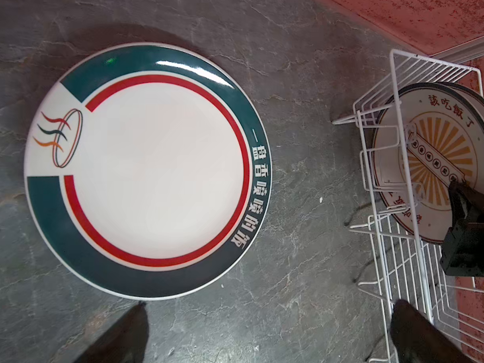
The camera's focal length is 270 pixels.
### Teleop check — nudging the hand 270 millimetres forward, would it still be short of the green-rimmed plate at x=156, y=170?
no

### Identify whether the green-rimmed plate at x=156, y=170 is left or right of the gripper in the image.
left

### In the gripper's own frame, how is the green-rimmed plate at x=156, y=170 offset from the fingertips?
left by 99 millimetres / down by 25 millimetres / forward by 152 millimetres

